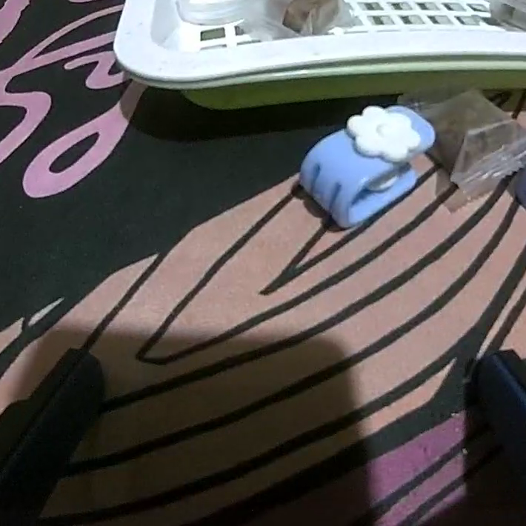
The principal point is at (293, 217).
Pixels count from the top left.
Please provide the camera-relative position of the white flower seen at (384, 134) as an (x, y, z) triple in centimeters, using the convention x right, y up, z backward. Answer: (2.8, 2.6, -13.1)
